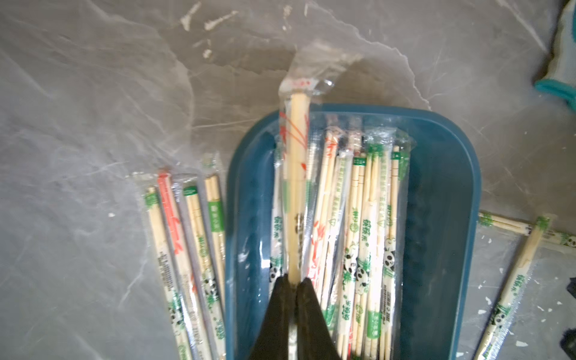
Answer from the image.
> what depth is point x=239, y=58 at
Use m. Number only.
0.170
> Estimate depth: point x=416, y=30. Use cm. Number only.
17.9
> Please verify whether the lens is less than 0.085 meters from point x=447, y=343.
No.
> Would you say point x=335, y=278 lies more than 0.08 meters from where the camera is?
Yes.
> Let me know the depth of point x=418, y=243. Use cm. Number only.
17.2
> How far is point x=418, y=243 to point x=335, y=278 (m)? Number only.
0.079
